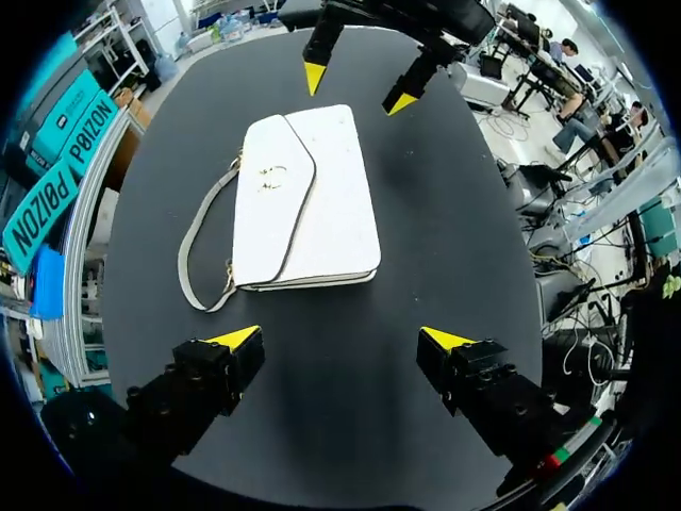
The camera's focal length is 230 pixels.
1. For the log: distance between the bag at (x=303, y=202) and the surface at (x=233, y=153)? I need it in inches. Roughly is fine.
That's roughly 7 inches.
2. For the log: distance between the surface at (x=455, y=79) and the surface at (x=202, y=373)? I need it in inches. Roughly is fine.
That's roughly 78 inches.
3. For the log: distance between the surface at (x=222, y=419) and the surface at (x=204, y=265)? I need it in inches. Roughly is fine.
That's roughly 8 inches.
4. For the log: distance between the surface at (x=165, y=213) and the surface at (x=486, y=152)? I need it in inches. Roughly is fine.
That's roughly 20 inches.
